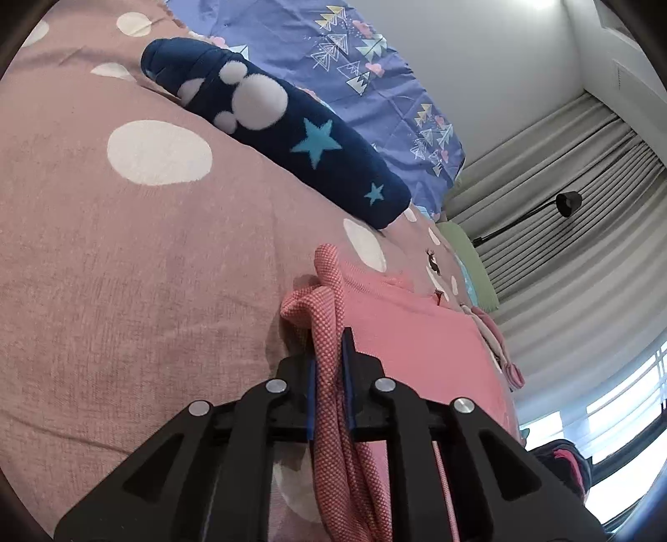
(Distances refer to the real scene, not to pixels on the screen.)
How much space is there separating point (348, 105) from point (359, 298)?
0.85 m

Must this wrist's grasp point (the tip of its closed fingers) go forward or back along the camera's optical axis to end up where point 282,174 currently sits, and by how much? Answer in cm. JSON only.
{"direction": "forward", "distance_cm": 8.3}

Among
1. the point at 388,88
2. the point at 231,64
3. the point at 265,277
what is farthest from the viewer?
the point at 388,88

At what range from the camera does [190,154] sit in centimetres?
12.4

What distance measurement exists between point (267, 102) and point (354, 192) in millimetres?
145

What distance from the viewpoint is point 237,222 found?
0.423 ft

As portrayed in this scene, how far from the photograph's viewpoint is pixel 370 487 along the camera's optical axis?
75mm

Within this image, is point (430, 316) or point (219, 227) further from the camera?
point (430, 316)

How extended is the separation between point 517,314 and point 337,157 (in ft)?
4.37

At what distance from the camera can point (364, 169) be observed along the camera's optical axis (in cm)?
28.1

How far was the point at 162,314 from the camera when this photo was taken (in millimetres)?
75

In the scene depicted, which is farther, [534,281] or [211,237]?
[534,281]

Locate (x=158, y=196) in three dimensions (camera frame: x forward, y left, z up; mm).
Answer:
(95, 79, 35)

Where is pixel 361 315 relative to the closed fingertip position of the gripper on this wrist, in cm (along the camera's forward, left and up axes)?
(1.8, -1.8, 0.9)

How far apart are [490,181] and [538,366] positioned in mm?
1142

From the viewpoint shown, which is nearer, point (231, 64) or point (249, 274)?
point (249, 274)

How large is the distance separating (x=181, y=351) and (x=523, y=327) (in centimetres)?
147.2

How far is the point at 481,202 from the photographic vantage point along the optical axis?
134.9cm

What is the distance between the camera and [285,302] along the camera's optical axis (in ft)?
0.41

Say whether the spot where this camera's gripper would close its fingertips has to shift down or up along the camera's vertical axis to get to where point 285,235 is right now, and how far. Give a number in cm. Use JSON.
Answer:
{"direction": "up", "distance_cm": 5.7}

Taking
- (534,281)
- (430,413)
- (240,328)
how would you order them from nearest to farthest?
(430,413) → (240,328) → (534,281)

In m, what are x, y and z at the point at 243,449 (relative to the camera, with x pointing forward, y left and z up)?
(0.049, 0.021, -0.043)

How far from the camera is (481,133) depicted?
1.24 meters

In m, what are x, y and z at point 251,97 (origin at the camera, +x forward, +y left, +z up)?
(0.209, 0.081, 0.177)

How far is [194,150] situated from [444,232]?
1.34 metres

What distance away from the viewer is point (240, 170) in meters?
0.16

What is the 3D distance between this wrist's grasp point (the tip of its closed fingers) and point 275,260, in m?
0.05
